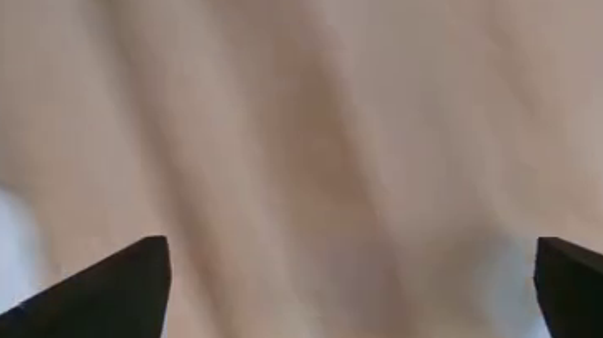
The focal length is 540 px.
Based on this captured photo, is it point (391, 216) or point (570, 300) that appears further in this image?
point (391, 216)

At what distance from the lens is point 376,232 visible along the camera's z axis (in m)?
0.23

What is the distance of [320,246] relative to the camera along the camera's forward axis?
0.746 ft

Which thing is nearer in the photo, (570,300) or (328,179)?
(570,300)

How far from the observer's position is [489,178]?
0.719 feet

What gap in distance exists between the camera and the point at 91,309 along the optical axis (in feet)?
0.25

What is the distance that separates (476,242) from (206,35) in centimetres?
14.1

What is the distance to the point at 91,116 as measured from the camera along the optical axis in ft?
0.74

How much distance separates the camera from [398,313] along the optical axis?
229mm

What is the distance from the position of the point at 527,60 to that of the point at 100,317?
0.627ft

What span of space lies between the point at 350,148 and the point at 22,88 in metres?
0.14

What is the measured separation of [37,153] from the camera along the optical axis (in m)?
0.23

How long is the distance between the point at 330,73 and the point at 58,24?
115mm

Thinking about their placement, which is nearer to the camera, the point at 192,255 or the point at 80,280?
the point at 80,280

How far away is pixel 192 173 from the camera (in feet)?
0.74

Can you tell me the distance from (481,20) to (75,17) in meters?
0.17

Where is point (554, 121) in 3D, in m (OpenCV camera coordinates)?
(0.102, -0.019, 0.215)

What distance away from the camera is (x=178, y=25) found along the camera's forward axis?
0.22 metres

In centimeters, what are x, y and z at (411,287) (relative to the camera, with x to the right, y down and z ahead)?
(4.7, 5.0, 22.7)

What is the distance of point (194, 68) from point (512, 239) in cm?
14.9

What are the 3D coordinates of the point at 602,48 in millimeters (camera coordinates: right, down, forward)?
(119, -48, 210)
